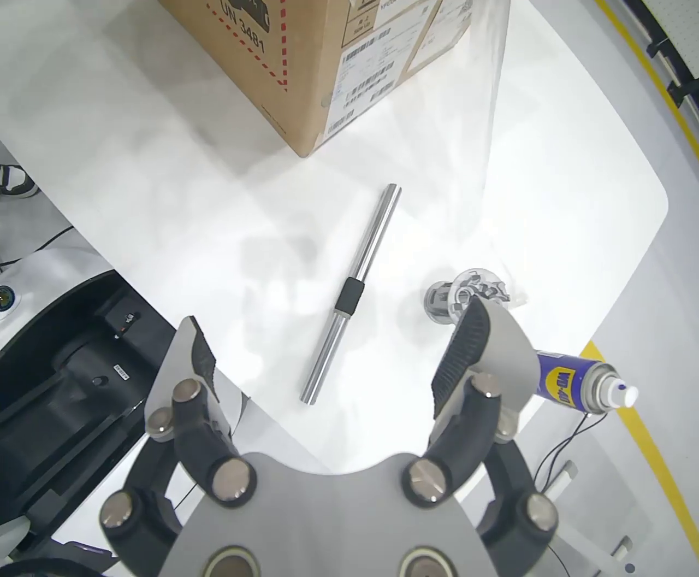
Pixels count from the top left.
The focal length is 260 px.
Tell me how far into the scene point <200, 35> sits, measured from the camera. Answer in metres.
0.224 metres
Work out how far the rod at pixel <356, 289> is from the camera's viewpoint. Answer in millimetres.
245 millimetres
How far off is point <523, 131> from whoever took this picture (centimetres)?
29.6 centimetres
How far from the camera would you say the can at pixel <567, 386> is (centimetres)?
21.2 centimetres
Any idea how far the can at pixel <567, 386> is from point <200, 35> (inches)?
17.7 inches
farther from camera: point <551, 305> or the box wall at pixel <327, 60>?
point <551, 305>
